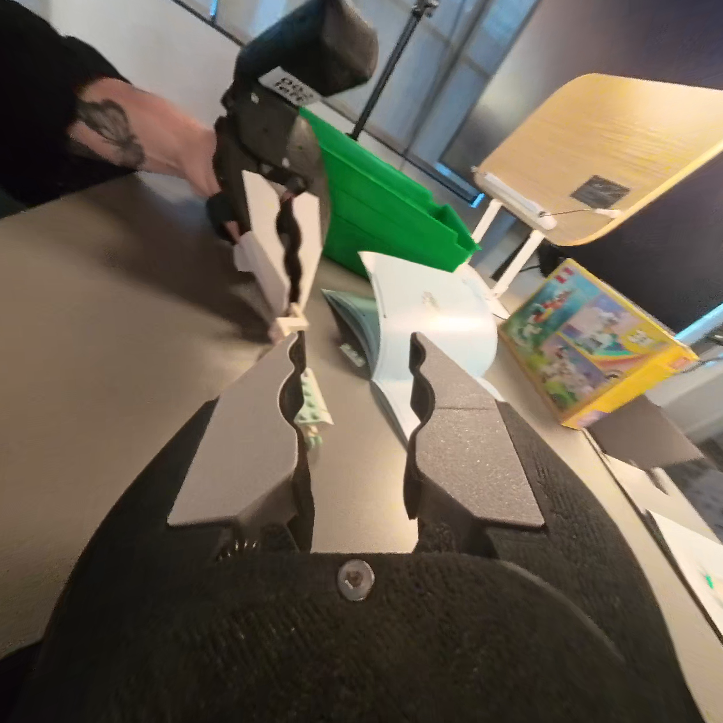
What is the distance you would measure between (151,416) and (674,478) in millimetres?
4056

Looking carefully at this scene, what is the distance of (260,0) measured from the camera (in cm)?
202.8

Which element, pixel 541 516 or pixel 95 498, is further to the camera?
pixel 95 498

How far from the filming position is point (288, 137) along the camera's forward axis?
23.3cm

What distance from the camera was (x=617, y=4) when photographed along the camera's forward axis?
3.392 ft

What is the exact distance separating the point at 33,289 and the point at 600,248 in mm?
1944

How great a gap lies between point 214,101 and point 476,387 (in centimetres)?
311.6

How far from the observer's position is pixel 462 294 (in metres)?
0.340

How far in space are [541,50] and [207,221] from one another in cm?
147.4

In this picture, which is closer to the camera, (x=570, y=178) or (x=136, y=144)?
(x=136, y=144)

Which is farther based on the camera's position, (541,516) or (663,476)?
(663,476)

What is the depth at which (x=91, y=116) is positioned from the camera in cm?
22.0

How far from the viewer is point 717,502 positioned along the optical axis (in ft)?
5.385

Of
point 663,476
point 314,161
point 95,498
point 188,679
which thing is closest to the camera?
point 188,679

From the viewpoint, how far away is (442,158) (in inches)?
51.86

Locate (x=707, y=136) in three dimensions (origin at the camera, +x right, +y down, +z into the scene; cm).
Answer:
(42.0, -27.4, 38.6)

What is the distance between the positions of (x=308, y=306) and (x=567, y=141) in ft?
1.834

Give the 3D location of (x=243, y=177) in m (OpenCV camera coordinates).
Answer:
(-0.080, -0.124, 0.210)

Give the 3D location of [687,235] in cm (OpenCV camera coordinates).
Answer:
(150.2, -58.4, 146.2)

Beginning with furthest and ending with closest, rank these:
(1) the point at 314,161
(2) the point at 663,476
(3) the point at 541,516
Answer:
(2) the point at 663,476
(1) the point at 314,161
(3) the point at 541,516

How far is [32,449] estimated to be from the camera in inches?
4.78

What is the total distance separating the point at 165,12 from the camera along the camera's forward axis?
2.016m

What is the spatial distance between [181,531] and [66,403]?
12.4cm
